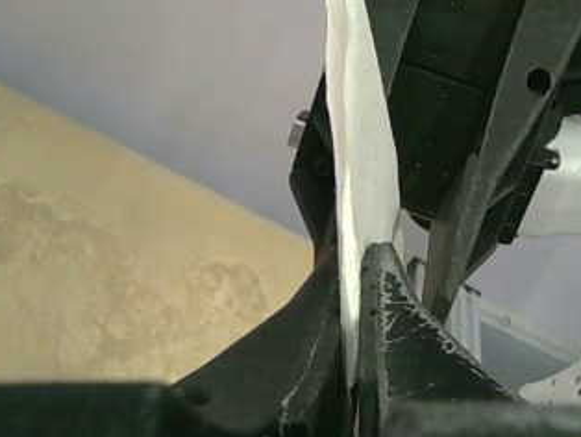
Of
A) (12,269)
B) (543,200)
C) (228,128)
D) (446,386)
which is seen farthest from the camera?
(228,128)

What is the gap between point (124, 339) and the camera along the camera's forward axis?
635mm

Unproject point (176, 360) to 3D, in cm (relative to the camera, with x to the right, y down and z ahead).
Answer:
(-9.3, 11.8, 64.8)

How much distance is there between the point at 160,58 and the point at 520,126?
0.593 m

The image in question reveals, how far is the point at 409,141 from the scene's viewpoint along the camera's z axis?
0.792 feet

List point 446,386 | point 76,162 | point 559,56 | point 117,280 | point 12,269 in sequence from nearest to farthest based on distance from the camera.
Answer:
point 446,386 → point 559,56 → point 12,269 → point 117,280 → point 76,162

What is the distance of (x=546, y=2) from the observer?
20.8cm

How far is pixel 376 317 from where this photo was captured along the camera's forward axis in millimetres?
103

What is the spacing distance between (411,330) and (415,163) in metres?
0.153

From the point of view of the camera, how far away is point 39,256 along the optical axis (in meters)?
0.649

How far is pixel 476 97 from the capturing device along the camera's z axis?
22.9cm

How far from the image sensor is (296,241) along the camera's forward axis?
80.9 cm

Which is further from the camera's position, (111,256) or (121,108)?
(121,108)

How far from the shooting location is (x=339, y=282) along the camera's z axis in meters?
0.118

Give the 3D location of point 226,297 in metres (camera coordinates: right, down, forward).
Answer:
(-0.058, 0.073, 0.715)

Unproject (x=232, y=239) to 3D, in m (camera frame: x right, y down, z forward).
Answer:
(-0.057, 0.020, 0.768)

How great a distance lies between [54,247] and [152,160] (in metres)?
0.191

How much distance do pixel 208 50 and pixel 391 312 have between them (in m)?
0.661

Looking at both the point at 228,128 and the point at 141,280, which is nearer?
the point at 141,280

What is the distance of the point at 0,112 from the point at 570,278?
660 millimetres

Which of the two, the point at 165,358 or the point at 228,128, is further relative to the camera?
the point at 228,128

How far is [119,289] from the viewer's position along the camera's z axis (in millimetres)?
663

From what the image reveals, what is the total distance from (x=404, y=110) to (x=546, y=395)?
1.339 feet
